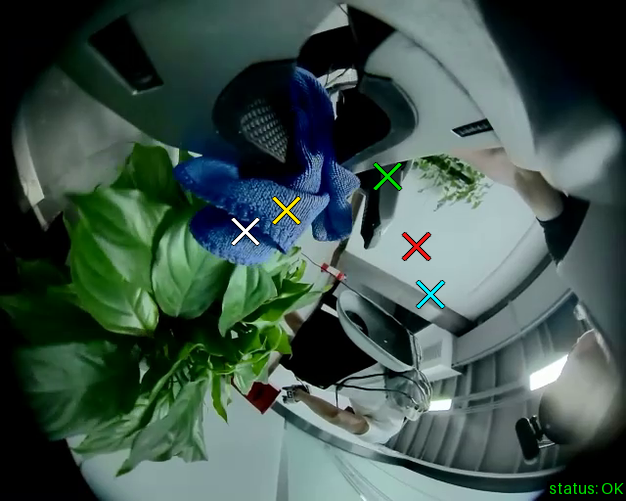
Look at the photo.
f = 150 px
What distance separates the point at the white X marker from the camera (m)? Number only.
0.08
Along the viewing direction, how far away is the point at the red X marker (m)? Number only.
2.24
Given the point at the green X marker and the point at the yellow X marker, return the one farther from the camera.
point at the green X marker
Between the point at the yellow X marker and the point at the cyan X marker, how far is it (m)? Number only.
3.39
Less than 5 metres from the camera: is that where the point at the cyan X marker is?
Yep
